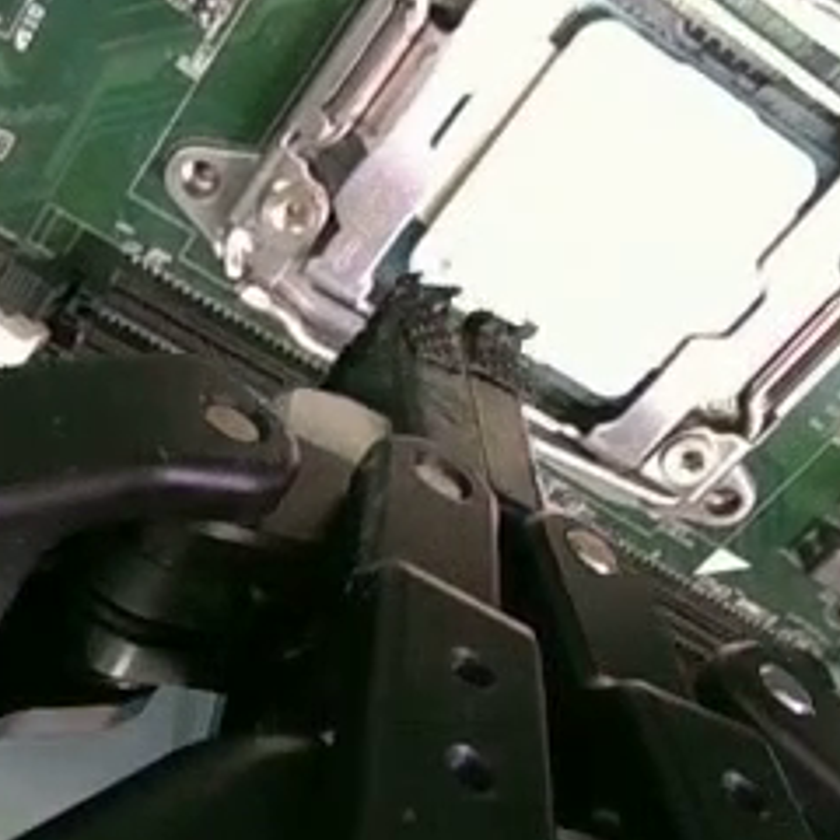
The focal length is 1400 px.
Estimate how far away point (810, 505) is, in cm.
21.5
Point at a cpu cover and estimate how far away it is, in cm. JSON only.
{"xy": [439, 120], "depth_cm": 17.7}
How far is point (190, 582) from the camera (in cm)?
10.8
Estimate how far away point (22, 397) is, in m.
0.100
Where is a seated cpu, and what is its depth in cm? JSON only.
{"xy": [638, 204], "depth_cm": 18.1}
